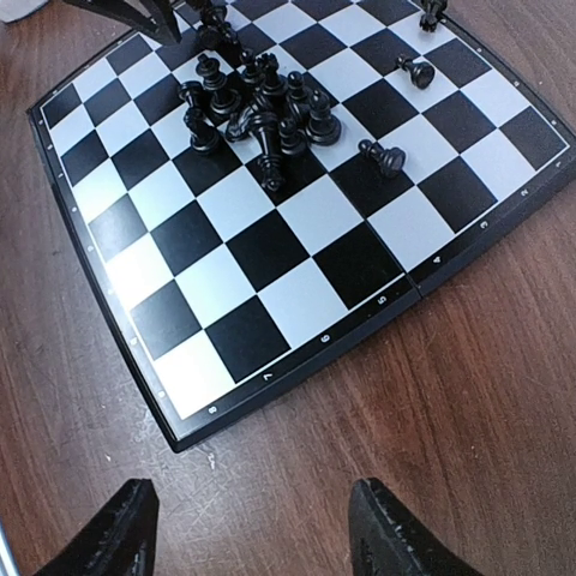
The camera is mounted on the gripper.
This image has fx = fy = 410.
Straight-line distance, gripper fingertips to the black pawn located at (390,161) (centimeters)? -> 16.5
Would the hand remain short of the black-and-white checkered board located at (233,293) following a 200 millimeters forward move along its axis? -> no
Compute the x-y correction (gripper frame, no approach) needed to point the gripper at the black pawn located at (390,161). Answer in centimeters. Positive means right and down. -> (6.9, -6.8)
